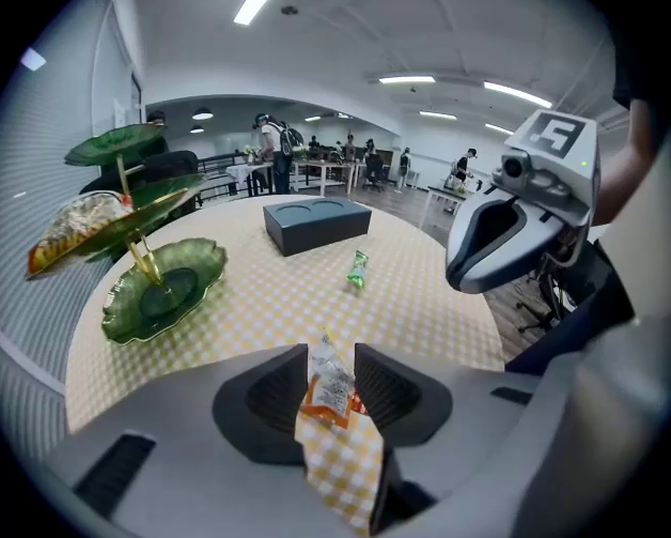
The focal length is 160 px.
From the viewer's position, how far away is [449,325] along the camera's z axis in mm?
222

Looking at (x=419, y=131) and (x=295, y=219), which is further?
(x=419, y=131)

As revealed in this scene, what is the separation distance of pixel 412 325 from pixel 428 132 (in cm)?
698.1

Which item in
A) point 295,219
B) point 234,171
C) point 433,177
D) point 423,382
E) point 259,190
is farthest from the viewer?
point 433,177

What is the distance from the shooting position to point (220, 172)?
8.856 ft

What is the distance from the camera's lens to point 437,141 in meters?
4.114

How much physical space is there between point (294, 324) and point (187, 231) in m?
0.488

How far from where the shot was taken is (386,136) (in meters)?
4.813

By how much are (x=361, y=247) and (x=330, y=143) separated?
5.940m

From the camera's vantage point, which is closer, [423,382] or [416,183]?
[423,382]

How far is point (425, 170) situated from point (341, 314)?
6.749 m

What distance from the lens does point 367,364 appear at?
0.096m

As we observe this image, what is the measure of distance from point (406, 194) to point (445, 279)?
5.274 metres

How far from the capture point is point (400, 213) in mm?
3003

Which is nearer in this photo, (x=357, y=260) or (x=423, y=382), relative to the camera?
(x=423, y=382)

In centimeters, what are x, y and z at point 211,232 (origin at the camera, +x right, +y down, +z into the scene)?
(-35.9, -10.4, 38.9)

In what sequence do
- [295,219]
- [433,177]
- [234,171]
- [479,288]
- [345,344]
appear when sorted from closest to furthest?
1. [479,288]
2. [345,344]
3. [295,219]
4. [234,171]
5. [433,177]

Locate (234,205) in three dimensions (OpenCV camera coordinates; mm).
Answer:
(-413, -258, 568)

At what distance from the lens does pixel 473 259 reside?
0.103m

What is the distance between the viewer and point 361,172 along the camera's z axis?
456.0 centimetres

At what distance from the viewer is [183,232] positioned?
386 millimetres

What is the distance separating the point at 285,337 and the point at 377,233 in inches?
14.53

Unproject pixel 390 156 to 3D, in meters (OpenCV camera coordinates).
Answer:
(2.102, -4.247, 5.191)
